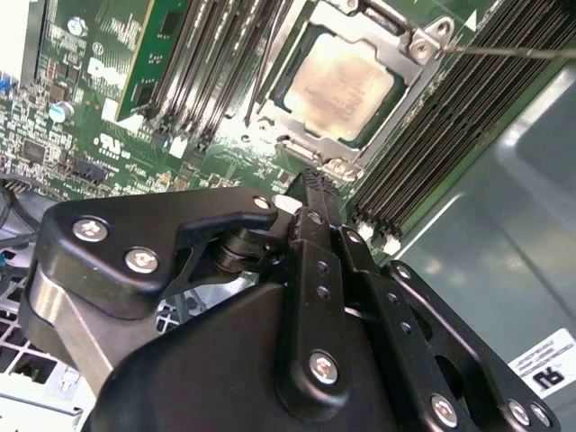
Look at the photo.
What's the distance from my viewpoint to the silvery cpu cover at [365, 27], in cm? Answer: 15.8cm
From the camera, how far is the surface at [274, 289], in cm? Answer: 8.5cm
What's the camera depth reading for the surface at [180, 162], in cm? Answer: 20.4cm
What distance is the surface at [259, 346] from the camera at, in cm? Answer: 6.8cm
Estimate the distance between the camera and the surface at [375, 236]. Report lengths in cm. Answer: 21.1cm
